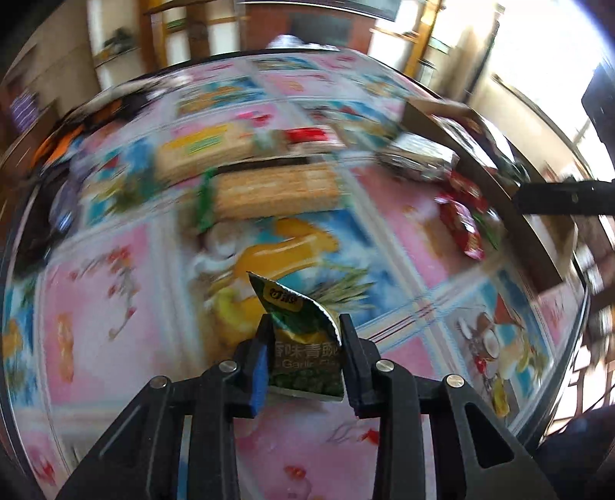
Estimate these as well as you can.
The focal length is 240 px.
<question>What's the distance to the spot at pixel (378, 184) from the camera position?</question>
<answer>196 mm</answer>
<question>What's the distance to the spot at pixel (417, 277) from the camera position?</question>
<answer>156 mm</answer>
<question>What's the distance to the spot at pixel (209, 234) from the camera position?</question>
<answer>154 mm</answer>
